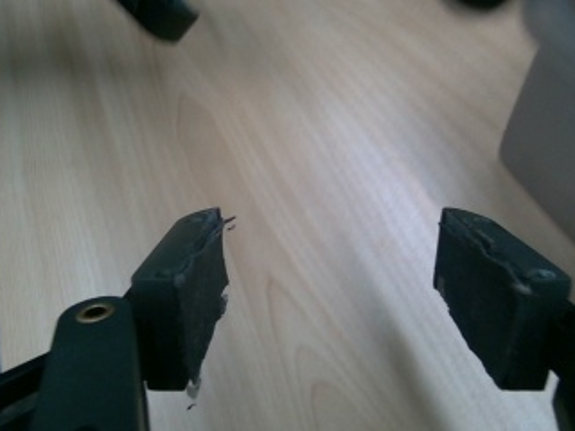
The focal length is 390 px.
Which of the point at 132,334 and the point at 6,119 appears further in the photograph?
the point at 6,119

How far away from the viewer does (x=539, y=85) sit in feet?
0.42

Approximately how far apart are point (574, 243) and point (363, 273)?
8.3 centimetres

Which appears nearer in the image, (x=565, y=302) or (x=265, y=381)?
(x=565, y=302)

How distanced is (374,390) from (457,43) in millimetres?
181

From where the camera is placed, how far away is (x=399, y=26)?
22.2cm

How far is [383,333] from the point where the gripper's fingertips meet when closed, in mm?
63

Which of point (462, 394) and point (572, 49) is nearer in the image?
point (572, 49)

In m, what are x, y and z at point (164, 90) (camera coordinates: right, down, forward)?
(-0.074, -0.076, 0.238)

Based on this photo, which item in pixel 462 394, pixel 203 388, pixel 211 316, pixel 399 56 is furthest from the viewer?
pixel 399 56

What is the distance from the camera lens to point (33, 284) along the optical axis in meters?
0.20

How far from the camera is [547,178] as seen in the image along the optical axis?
14.6 centimetres

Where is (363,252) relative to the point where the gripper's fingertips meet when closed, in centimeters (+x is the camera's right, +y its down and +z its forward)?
(2.1, 1.0, 5.7)

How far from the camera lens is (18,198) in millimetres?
224

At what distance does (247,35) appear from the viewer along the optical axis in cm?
24.5

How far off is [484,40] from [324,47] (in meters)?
0.09

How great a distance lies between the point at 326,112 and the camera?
206 mm

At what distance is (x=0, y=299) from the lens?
19.7 centimetres

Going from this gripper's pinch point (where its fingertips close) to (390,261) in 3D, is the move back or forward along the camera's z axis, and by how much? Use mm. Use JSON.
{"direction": "forward", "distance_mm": 53}

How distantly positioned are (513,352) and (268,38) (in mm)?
223

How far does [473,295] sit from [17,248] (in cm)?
22.2

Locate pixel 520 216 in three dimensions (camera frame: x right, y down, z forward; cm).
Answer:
(9.8, 0.0, 16.1)

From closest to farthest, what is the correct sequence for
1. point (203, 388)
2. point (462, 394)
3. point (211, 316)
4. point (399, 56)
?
1. point (211, 316)
2. point (462, 394)
3. point (203, 388)
4. point (399, 56)

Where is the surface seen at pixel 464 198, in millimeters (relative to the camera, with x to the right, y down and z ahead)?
(78, -8, 170)

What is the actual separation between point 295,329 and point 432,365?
0.178ft

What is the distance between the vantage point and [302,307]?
0.539 ft

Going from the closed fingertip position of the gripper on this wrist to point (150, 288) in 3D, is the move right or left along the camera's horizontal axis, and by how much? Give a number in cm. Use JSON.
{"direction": "left", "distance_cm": 3.6}
